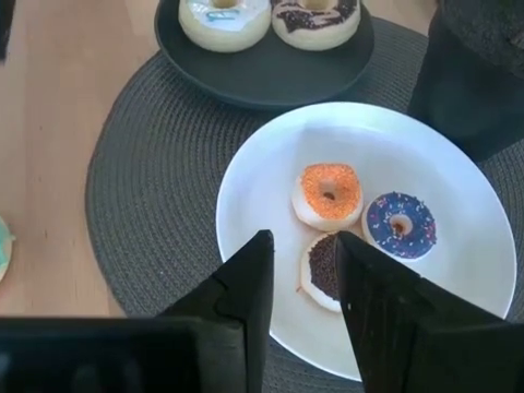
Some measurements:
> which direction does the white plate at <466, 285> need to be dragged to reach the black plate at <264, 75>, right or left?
left
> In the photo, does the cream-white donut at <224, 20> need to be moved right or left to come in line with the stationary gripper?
right
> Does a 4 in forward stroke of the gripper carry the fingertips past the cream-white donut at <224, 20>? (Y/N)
N.
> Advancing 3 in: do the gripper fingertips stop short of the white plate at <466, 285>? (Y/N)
Y.
